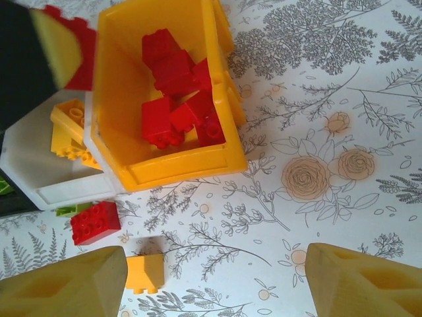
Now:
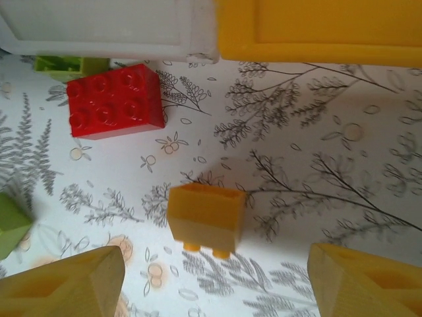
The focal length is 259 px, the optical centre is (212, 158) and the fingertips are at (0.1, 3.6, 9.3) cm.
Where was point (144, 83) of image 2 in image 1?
[104, 210]
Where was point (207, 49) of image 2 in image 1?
[122, 190]
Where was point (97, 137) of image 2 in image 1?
[88, 243]
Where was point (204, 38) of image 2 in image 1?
[119, 187]
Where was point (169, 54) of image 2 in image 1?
[110, 195]
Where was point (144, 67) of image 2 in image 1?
[104, 202]
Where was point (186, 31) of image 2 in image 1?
[112, 186]
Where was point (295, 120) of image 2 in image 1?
[178, 209]
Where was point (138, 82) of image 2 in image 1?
[101, 210]
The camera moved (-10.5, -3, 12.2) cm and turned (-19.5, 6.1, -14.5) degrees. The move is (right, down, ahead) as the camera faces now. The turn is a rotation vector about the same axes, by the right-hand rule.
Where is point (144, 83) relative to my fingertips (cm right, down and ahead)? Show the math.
Same point in image 1: (104, 210)
Lens distortion: small
Corrected for the turn = (104, 210) rotated by (19.5, -6.1, 14.5) degrees = (70, 88)
Shift in x = 70 - 144 = -74 px
Pixels from centre = 70 - 212 = -142 px
Depth = (focal length * move right - pixels from centre * move ahead) / shift = (259 * (-10.5) - (-142) * 12.2) / (-74) = (-2719.5 - (-1732.4)) / (-74) = -987.1 / (-74) = 13.3 cm
Right of the camera = (x - centre x) * depth / focal length = (144 - 212) * 13.3 / 259 = -3.5 cm
Down from the camera = (y - centre y) * depth / focal length = (83 - 158) * 13.3 / 259 = -3.9 cm
Offset = (right, down, depth) - fingertips = (-3.5, -3.9, 13.3) - (0.1, 3.6, 9.3) = (-3.6, -7.5, 4.0) cm
Would the fingertips close on that exact spot? no
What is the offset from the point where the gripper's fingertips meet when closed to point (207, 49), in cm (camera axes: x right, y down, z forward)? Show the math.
Same point in image 1: (122, 190)
Lens distortion: small
Corrected for the turn = (122, 190) rotated by (19.5, -6.1, 14.5) degrees = (92, 72)
Shift in x = 92 - 207 = -115 px
Pixels from centre = 92 - 212 = -120 px
Depth = (focal length * move right - pixels from centre * move ahead) / shift = (259 * (-10.5) - (-120) * 12.2) / (-115) = (-2719.5 - (-1464)) / (-115) = -1255.5 / (-115) = 10.9 cm
Right of the camera = (x - centre x) * depth / focal length = (207 - 212) * 10.9 / 259 = -0.2 cm
Down from the camera = (y - centre y) * depth / focal length = (49 - 158) * 10.9 / 259 = -4.6 cm
Offset = (right, down, depth) - fingertips = (-0.2, -4.6, 10.9) - (0.1, 3.6, 9.3) = (-0.3, -8.2, 1.6) cm
Would the fingertips close on that exact spot? no
